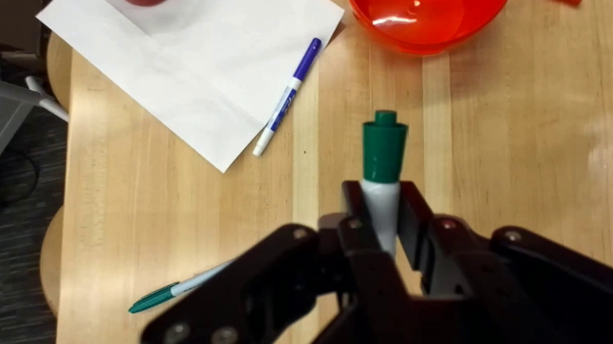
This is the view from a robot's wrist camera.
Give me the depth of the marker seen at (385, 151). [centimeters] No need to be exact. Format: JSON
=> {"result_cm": 15}
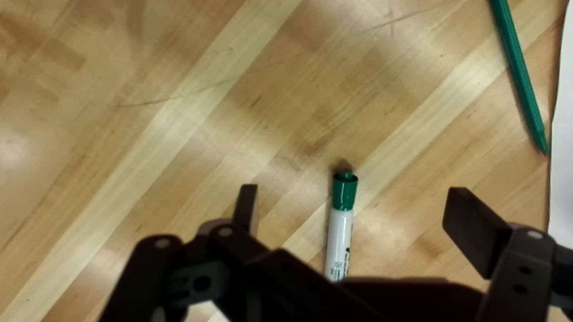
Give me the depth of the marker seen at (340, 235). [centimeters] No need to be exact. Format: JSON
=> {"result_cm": 25}
